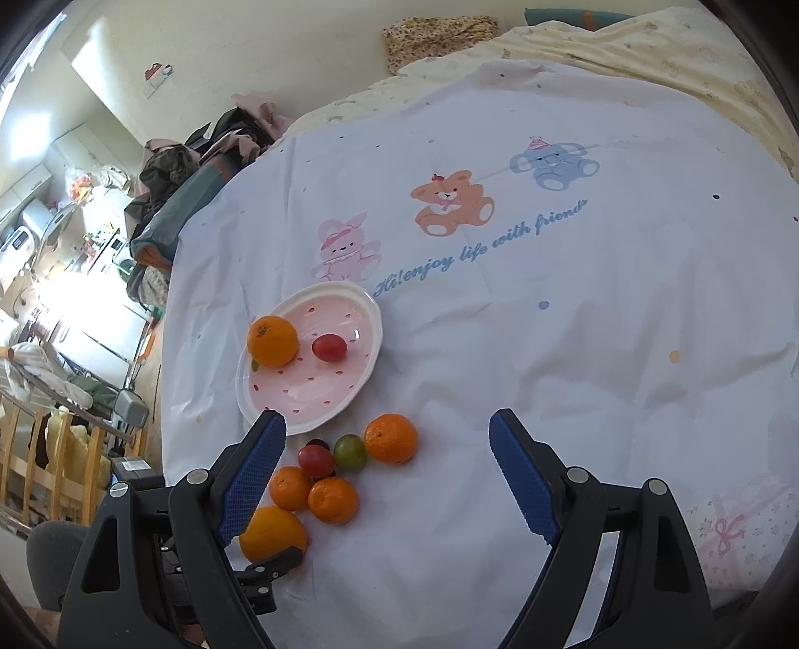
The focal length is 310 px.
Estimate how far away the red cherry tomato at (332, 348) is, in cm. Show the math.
True size ≈ 3.8 cm
Edge pixels: (311, 348), (346, 348)
Size in the image = 346 - 311 = 35 px
Depth = focal length × true size / size in the image = 310 × 3.8 / 35 = 33.7 cm
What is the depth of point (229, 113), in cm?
100.7
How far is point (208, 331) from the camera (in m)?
0.46
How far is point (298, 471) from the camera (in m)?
0.26
